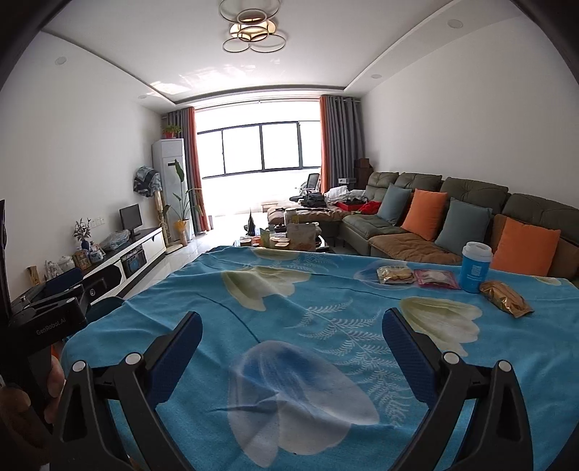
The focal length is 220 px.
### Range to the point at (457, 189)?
approximately 1.36 m

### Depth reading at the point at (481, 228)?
approximately 1.00 m

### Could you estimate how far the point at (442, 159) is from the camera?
approximately 1.69 m

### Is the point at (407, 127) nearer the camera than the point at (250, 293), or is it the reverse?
the point at (250, 293)

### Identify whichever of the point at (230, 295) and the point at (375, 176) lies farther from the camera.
the point at (375, 176)

